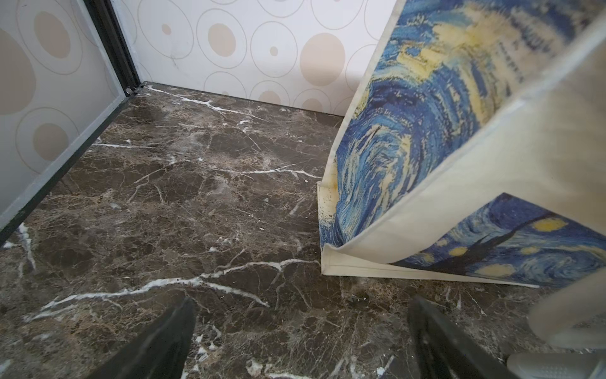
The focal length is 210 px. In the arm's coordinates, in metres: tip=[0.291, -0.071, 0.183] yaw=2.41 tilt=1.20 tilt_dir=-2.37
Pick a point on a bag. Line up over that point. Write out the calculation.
Bag: at (524, 147)
Where the gripper would land: (269, 356)
Error right in the image: about 0.110 m
Error up in the image: about 0.063 m
Image right, in the arm's axes = (cos(yaw), sin(yaw)) = (cos(2.41), sin(2.41)) = (-0.744, 0.668)
Image up, in the arm's axes = (-sin(yaw), cos(yaw)) = (-0.668, -0.744)
Move = error right * image right + error up * image up = 0.110 * (-0.744, 0.668) + 0.063 * (-0.668, -0.744) = (-0.124, 0.027) m
New position = tip + move = (0.291, -0.071) + (-0.124, 0.027) = (0.167, -0.044) m
Length of the move = sqrt((-0.124)^2 + 0.027^2) = 0.127 m
Lined up before the move (within 0.02 m)? 0.127 >= 0.02, so no
